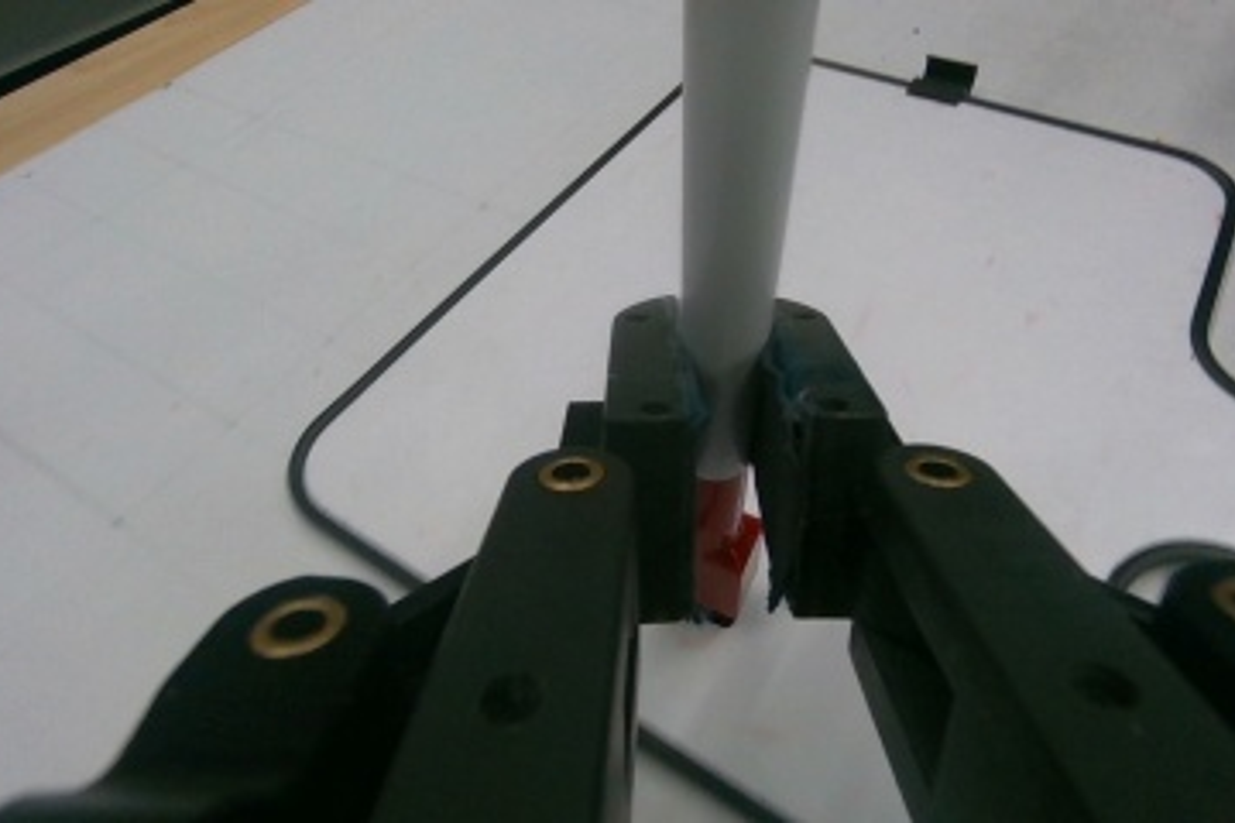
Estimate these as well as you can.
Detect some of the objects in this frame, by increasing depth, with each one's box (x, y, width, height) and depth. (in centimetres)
- red plastic part: [696, 477, 66, 147], 11.8 cm
- black clip: [906, 55, 72, 51], 23.0 cm

